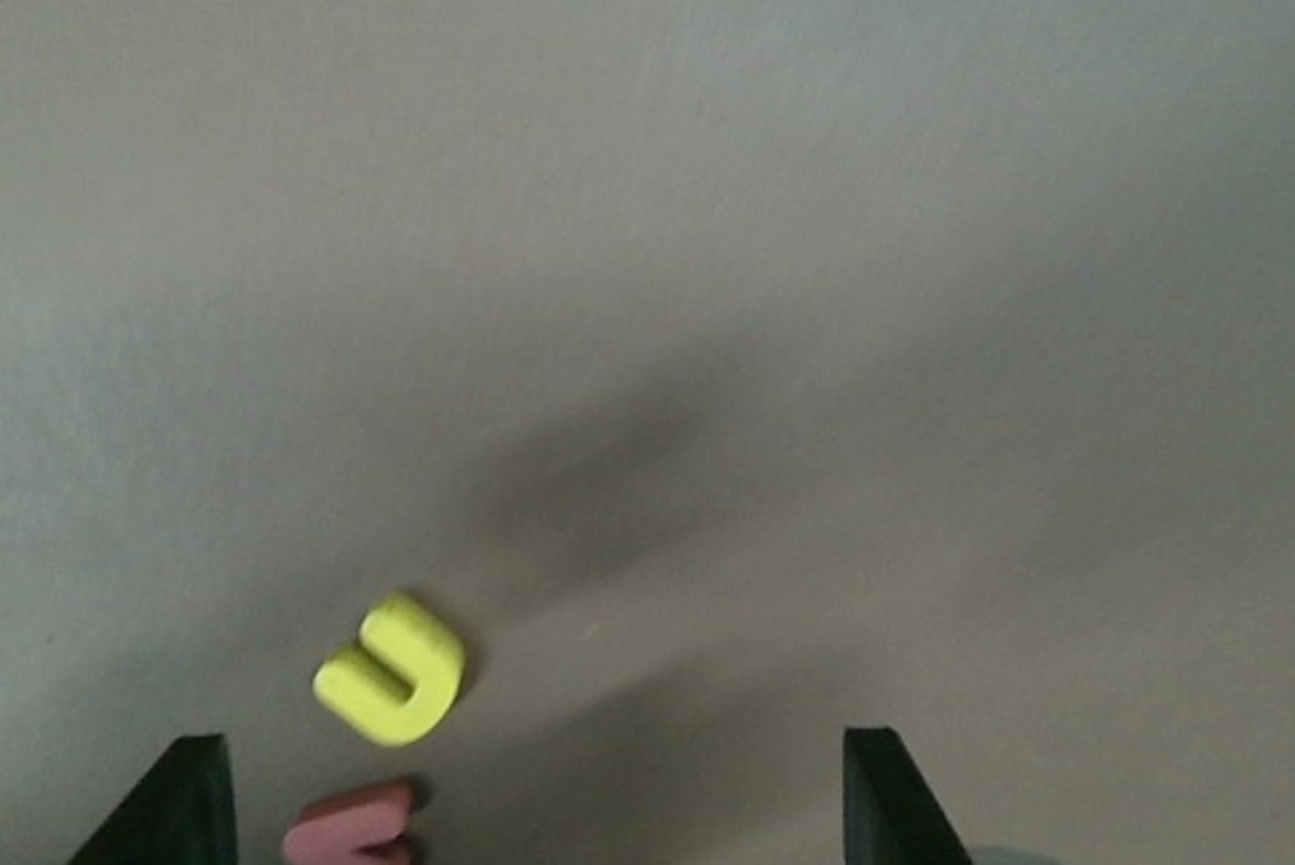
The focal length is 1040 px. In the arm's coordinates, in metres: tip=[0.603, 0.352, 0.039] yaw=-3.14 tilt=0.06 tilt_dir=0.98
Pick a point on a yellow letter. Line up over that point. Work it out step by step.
Yellow letter: pixel (391, 665)
Spot straight below the gripper: (559, 633)
Gap right in the picture: about -0.033 m
Gap up in the picture: about -0.006 m
Picture right, in the arm's axes = (cos(yaw), sin(yaw)) = (cos(-3.14), sin(-3.14)) = (-1.000, -0.002)
Picture up, in the arm's axes = (-sin(yaw), cos(yaw)) = (0.002, -1.000)
Move = gap right * picture right + gap up * picture up = -0.033 * (-1.000, -0.002) + (-0.006) * (0.002, -1.000) = (0.033, 0.006) m
New position = tip + move = (0.603, 0.352) + (0.033, 0.006) = (0.636, 0.358) m
Distance to move = sqrt(0.033^2 + 0.006^2) = 0.034 m
Lined up to begin with (within 0.02 m)? 0.034 >= 0.02, so no
